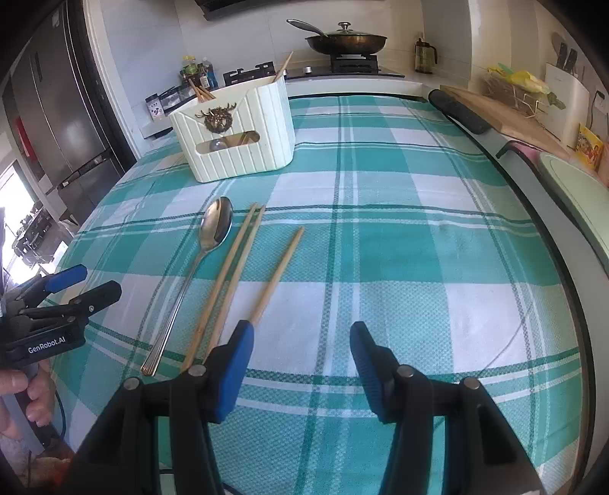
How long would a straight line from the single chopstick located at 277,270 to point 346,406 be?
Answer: Around 12.2 centimeters.
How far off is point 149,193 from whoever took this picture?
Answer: Around 35.9 centimeters.
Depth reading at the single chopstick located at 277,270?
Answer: Around 20.0 centimeters.
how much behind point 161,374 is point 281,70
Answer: Around 11.7 centimeters.
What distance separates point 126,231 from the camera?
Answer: Around 29.6 centimeters.
